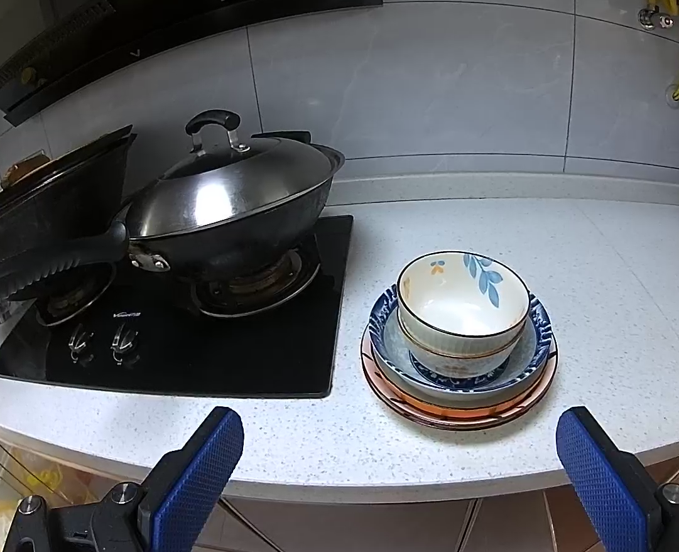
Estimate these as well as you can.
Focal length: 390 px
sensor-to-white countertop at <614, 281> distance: 51.2 centimeters
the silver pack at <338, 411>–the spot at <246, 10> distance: no silver pack visible
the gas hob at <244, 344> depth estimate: 51.5 centimeters
